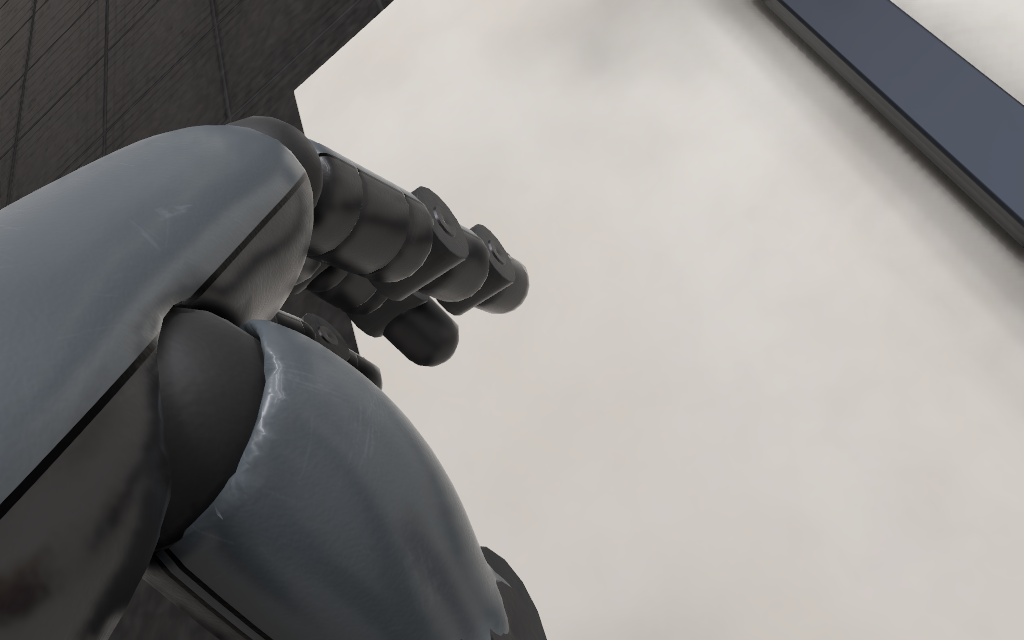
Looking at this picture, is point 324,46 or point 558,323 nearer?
point 558,323

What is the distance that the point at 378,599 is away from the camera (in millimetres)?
90

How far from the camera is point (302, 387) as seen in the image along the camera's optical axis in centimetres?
8.7

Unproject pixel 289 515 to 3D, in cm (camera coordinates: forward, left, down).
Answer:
(8.4, 2.2, 1.9)

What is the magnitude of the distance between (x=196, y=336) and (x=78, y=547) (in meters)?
0.03

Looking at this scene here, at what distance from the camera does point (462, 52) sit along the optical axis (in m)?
0.66

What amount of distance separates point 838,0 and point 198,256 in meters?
0.43

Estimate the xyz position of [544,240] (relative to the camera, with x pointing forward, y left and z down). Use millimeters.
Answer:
(519, -19, -48)

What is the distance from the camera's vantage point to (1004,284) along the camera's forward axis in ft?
1.17

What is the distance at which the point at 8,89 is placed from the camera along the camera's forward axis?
420.7 cm

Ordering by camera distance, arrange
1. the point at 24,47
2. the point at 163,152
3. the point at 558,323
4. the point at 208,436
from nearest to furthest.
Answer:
1. the point at 208,436
2. the point at 163,152
3. the point at 558,323
4. the point at 24,47

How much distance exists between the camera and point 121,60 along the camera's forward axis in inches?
136.61

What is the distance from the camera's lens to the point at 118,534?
0.07 meters

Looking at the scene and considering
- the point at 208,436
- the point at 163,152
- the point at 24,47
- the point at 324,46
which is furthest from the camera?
the point at 24,47

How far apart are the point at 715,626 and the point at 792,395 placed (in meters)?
0.10

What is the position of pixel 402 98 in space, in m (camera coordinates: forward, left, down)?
(0.677, 0.085, -0.173)

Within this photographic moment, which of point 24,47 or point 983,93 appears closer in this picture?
point 983,93

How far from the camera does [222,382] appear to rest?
83 mm

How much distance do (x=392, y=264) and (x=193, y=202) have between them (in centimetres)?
6.6

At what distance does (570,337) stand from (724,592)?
0.16 metres

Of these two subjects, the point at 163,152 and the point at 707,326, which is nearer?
the point at 163,152

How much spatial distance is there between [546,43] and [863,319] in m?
0.32

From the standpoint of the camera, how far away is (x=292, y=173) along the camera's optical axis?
12.1 cm
